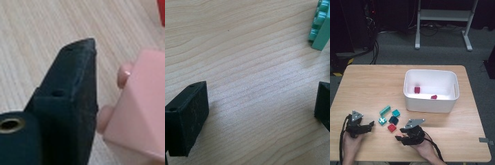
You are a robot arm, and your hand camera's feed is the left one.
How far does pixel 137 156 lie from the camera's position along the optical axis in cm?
9.5

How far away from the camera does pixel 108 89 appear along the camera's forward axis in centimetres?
14.0

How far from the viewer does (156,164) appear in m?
0.094

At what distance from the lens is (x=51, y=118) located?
0.075 m

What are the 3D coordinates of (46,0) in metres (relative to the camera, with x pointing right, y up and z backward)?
(-0.017, 0.041, -0.176)

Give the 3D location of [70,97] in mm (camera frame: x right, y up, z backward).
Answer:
(-2, -3, -74)

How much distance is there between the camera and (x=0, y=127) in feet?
0.241

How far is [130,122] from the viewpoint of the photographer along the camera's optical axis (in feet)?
0.310

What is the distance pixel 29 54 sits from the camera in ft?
0.531

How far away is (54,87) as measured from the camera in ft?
0.258

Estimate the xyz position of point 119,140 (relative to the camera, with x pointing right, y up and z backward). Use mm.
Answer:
(10, -15, -93)

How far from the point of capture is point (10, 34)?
0.565 ft
